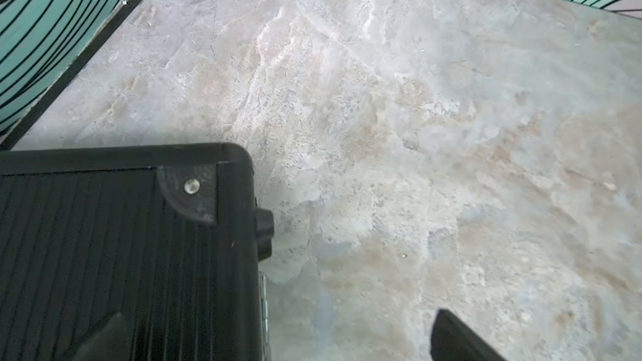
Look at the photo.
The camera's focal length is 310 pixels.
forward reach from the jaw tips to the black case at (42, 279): 2.4 centimeters.
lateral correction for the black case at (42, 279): Left.
